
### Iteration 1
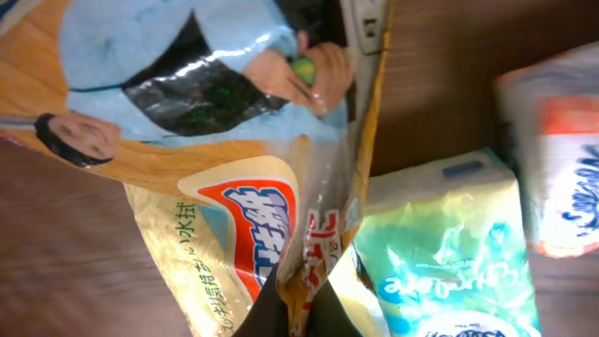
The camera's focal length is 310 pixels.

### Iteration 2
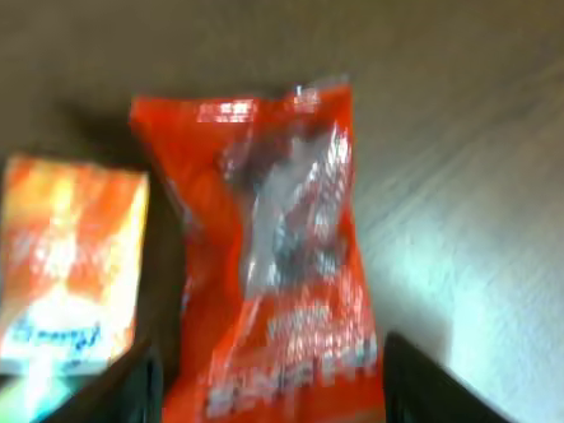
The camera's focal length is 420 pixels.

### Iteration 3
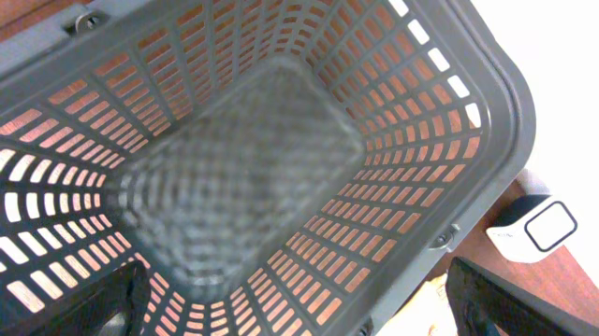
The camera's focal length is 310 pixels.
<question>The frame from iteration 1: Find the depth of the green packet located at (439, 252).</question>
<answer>101 mm</answer>
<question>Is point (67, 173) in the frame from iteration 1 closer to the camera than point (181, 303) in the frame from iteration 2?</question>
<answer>Yes</answer>
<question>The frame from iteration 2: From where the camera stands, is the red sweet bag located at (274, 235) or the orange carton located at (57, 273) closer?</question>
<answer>The orange carton</answer>
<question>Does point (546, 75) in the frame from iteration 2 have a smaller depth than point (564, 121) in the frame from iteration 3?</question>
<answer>Yes</answer>
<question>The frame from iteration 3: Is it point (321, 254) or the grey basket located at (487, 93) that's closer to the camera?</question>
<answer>The grey basket located at (487, 93)</answer>
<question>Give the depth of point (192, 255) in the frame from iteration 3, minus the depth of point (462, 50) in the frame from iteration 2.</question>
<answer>154 mm</answer>
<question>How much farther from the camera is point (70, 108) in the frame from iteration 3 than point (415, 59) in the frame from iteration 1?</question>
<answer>143 mm</answer>
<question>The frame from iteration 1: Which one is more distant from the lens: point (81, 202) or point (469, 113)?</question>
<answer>Point (81, 202)</answer>
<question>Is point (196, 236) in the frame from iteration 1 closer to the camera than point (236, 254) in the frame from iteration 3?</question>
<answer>Yes</answer>
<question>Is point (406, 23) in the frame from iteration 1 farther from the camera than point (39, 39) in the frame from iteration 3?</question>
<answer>No</answer>
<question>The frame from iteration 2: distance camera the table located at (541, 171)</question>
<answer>294 mm</answer>
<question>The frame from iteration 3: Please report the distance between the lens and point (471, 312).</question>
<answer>83 mm</answer>
